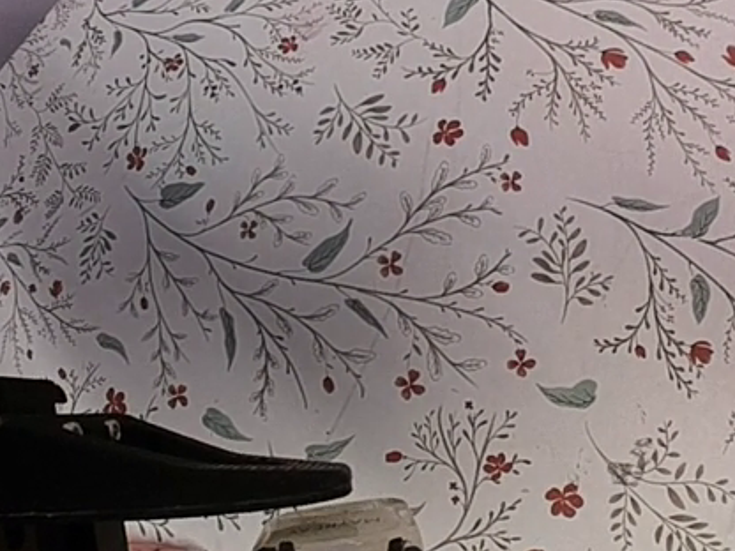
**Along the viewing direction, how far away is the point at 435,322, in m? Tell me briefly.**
Roughly 0.294 meters from the viewpoint.

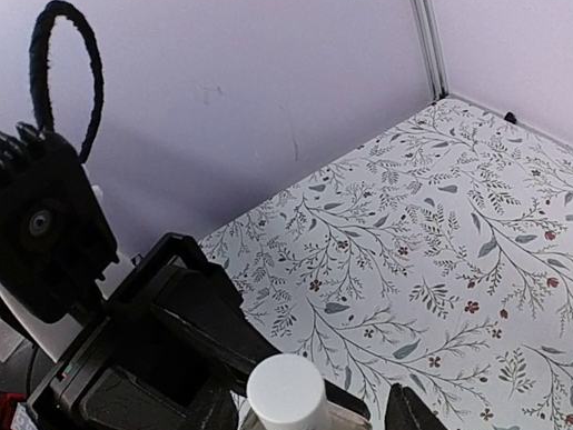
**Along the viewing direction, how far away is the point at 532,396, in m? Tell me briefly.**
Roughly 0.289 meters from the viewpoint.

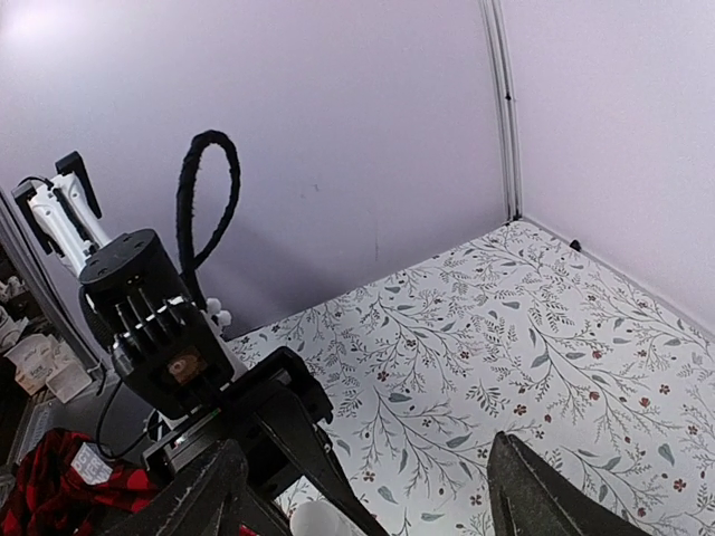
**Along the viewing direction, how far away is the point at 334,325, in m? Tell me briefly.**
Roughly 0.674 meters from the viewpoint.

